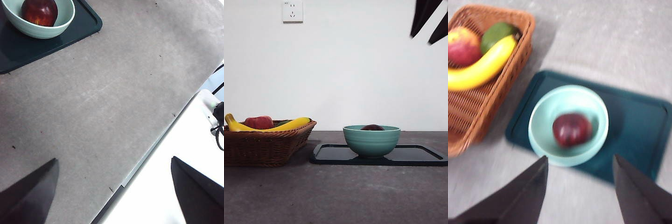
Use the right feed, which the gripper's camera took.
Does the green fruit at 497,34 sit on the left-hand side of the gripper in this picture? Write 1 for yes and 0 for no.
1
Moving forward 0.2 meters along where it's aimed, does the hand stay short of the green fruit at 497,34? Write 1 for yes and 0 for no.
1
